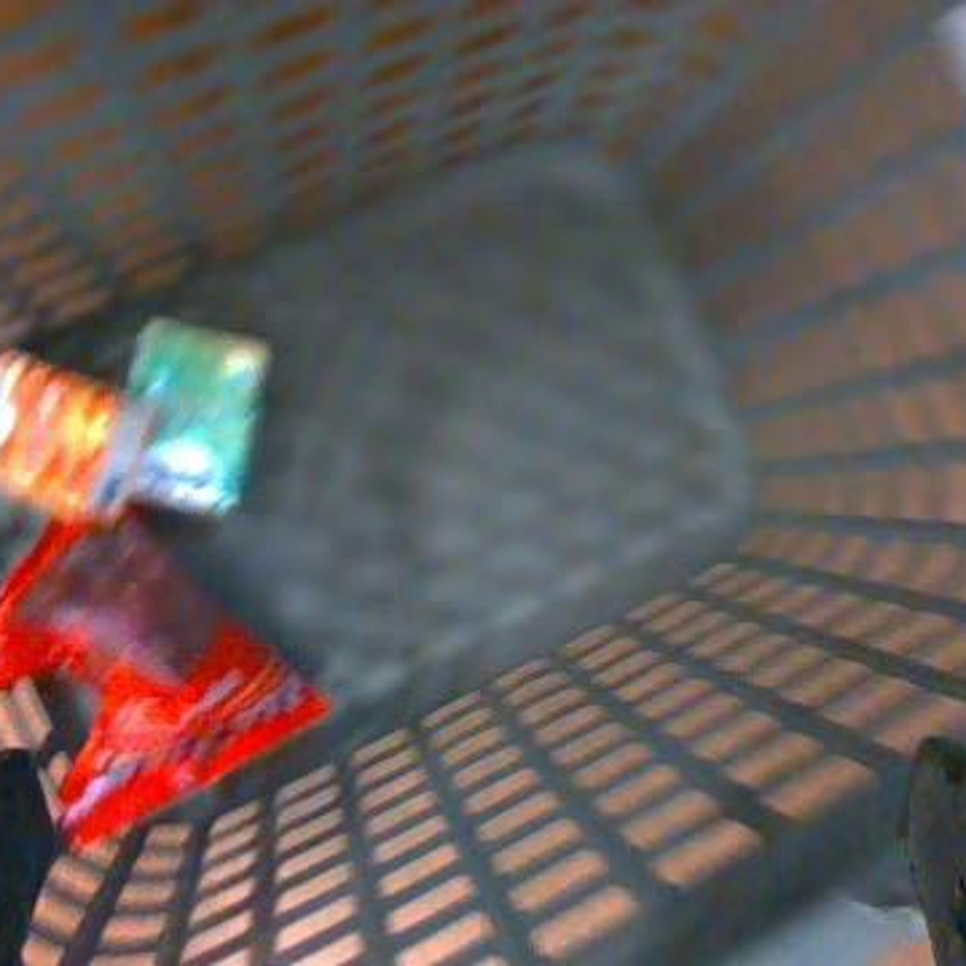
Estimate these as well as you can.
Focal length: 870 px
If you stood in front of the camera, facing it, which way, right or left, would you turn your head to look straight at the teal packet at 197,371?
Right

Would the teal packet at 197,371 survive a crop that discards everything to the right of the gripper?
Yes

